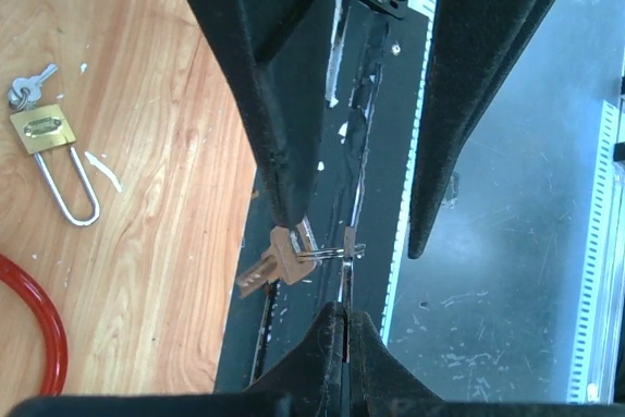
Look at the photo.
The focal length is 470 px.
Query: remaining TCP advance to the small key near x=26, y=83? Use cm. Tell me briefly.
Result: Around 19.3 cm to go.
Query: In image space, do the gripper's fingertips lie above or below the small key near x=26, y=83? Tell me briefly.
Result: In the image, the gripper's fingertips are below the small key near x=26, y=83.
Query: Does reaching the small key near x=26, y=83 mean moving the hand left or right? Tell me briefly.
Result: Easy: left.
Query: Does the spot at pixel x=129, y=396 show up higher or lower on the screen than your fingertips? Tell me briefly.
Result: In the image, the spot at pixel x=129, y=396 appears lower than the fingertips.
